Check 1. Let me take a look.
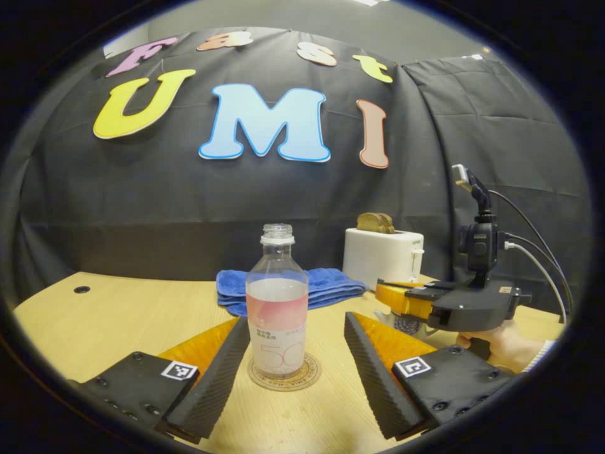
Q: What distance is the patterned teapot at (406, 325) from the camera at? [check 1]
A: 22.1 cm
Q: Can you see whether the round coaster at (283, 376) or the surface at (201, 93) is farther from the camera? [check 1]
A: the surface at (201, 93)
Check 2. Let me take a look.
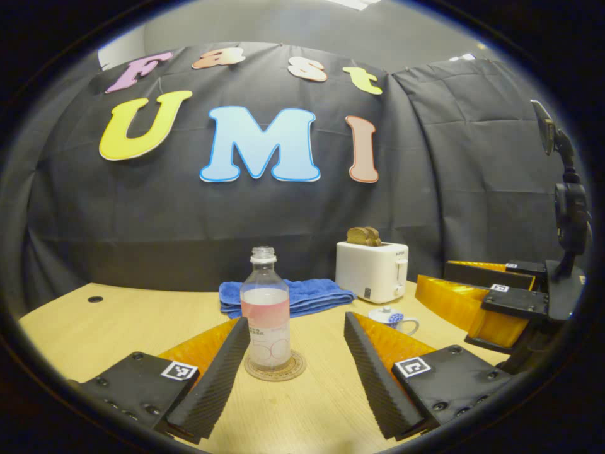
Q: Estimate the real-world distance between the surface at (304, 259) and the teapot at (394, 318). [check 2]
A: 38.4 cm
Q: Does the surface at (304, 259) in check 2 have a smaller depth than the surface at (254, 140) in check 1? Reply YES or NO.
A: NO
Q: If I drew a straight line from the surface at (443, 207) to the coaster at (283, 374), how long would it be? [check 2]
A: 88.0 cm
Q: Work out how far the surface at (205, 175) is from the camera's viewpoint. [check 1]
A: 47.6 cm
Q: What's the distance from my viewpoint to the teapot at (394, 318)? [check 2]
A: 27.2 cm
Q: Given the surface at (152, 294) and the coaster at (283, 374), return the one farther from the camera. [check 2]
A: the surface at (152, 294)
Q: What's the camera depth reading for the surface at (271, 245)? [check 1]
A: 17.8 cm
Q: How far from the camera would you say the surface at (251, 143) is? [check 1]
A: 50.5 cm
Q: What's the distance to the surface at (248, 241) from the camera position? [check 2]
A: 57.6 cm
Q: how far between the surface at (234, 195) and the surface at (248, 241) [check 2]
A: 15.9 cm
